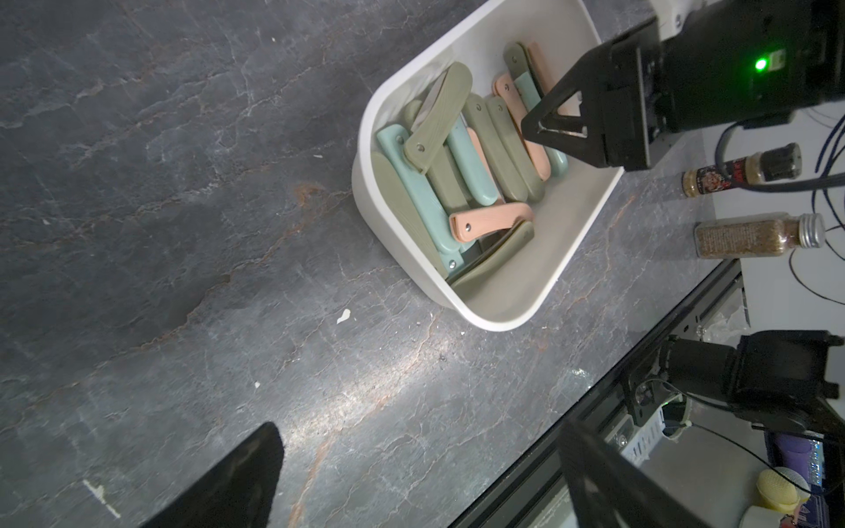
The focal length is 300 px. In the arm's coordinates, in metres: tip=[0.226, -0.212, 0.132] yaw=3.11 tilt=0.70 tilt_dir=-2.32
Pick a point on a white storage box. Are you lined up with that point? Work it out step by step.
White storage box: pixel (556, 23)
Going straight down, the gripper lands at: (331, 351)
Offset right in the image ≈ 0.171 m
Offset up in the image ≈ 0.249 m
Image right, in the arm's axes = (cos(yaw), sin(yaw)) = (cos(3.11), sin(3.11)) = (-1.000, 0.032)
Image up, in the arm's axes = (-sin(yaw), cos(yaw)) = (-0.032, -1.000)
Move = offset right × image right + offset up × image up = 0.171 × (-1.000, 0.032) + 0.249 × (-0.032, -1.000) = (-0.179, -0.244) m
Goal = tip + move = (0.226, -0.212) + (-0.179, -0.244) = (0.047, -0.456) m
Distance to move = √((-0.179)² + (-0.244)²) = 0.303 m
Lined up (within 0.02 m)? 0.303 ≥ 0.02, so no
